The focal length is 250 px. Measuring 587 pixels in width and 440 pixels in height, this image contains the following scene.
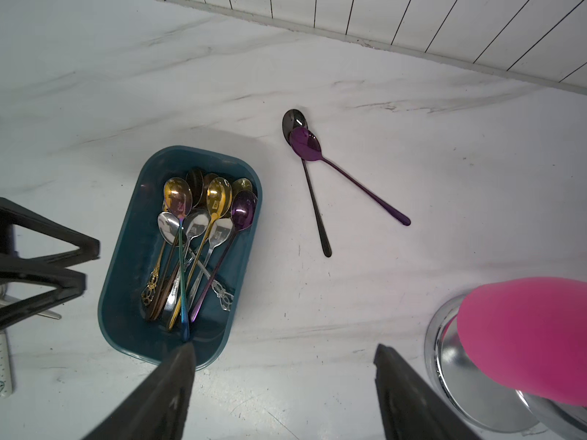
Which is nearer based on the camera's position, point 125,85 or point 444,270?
point 444,270

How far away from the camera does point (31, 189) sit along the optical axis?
37.9cm

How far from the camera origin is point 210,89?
0.401 m

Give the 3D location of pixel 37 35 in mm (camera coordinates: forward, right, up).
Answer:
(427, -467, 315)

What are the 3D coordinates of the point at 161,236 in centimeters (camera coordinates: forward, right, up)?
(35.8, -19.7, -2.3)

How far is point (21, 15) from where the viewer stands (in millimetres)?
434

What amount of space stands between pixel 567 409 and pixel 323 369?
0.740ft

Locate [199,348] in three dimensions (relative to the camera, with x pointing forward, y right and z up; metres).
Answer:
(0.314, -0.123, -0.156)

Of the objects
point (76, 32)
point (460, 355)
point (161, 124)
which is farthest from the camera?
point (76, 32)

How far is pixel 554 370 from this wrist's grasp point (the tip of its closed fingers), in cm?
18.0

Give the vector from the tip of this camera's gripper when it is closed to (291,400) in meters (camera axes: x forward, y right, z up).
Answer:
(0.229, 0.000, -0.172)

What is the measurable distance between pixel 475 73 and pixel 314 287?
395mm

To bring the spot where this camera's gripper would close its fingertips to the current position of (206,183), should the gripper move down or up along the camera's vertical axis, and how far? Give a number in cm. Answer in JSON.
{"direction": "up", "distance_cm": 10.1}

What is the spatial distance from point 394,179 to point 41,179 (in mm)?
559

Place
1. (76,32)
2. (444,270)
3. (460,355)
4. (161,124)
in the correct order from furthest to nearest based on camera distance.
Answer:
(76,32)
(161,124)
(444,270)
(460,355)

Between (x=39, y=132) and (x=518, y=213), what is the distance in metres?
0.757

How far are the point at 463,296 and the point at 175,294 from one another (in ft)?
1.285

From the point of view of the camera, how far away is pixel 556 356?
15.5 cm

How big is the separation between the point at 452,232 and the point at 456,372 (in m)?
0.166

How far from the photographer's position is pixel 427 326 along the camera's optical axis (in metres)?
0.337

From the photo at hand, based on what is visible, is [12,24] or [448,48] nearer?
[448,48]

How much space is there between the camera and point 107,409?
0.326 meters

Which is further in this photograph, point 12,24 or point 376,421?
point 12,24

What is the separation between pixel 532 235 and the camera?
35.4 centimetres

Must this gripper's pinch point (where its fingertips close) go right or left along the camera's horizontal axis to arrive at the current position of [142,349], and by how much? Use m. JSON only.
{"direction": "left", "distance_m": 0.177}

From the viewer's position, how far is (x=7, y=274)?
0.461 feet

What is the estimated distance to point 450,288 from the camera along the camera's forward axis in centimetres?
34.5
